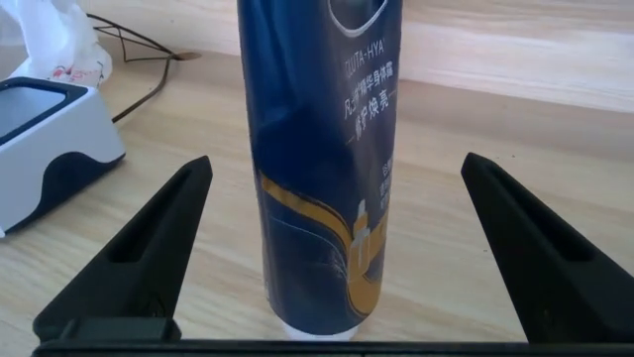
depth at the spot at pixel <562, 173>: 294 mm
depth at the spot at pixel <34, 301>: 191 mm
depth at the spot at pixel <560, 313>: 73 mm
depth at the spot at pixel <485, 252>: 222 mm
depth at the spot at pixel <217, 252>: 221 mm
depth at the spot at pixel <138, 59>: 545 mm
